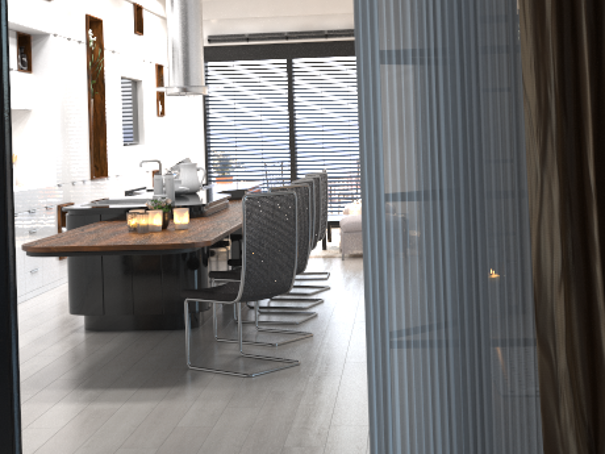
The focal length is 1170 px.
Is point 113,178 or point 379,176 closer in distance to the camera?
point 379,176

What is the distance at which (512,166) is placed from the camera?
3872 millimetres

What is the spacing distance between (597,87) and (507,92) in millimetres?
290

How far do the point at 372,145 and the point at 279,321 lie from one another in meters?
4.62

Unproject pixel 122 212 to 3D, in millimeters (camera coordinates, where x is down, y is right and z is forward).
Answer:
(-102, -1250, 8107)

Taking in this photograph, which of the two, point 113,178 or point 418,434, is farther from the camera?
point 113,178

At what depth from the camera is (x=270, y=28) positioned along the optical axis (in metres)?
16.7

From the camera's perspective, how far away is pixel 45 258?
10.6m

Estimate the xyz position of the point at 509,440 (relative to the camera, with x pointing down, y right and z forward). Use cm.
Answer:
(70, 68, 394)

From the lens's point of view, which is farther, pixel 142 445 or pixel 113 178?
pixel 113 178

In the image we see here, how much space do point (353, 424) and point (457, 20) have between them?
2281 mm

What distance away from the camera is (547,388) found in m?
3.73

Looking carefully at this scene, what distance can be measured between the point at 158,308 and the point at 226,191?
2.25 metres

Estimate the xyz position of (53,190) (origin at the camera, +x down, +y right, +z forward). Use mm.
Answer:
(-346, -2342, 10910)

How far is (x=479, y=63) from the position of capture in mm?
3850

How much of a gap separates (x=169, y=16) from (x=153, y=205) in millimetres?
4178

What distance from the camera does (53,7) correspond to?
36.0 feet

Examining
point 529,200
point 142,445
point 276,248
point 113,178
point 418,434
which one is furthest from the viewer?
point 113,178

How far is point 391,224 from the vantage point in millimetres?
3913

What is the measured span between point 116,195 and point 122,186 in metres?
0.35

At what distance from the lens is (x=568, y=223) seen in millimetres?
3793

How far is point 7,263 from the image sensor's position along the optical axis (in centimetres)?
430

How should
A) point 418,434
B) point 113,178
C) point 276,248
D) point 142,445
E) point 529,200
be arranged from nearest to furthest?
point 529,200
point 418,434
point 142,445
point 276,248
point 113,178
